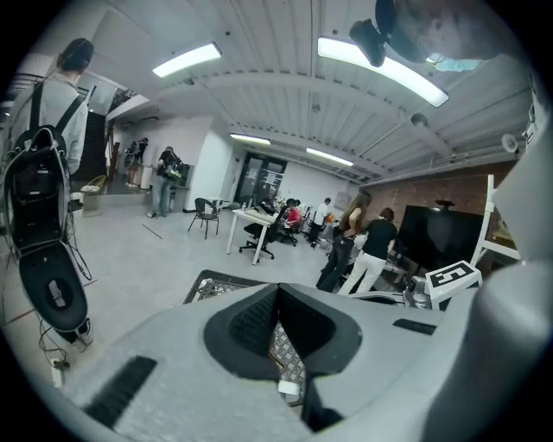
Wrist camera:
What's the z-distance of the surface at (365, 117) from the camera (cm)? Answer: 154.1 cm.
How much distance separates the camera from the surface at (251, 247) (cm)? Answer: It's roughly 233.1 cm from the lens.
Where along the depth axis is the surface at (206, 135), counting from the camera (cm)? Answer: Maybe 280.9 cm.
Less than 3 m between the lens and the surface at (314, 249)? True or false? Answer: False
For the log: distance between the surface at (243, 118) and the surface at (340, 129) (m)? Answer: roughly 2.403 m
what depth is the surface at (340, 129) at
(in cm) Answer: Close to 214.9 cm.
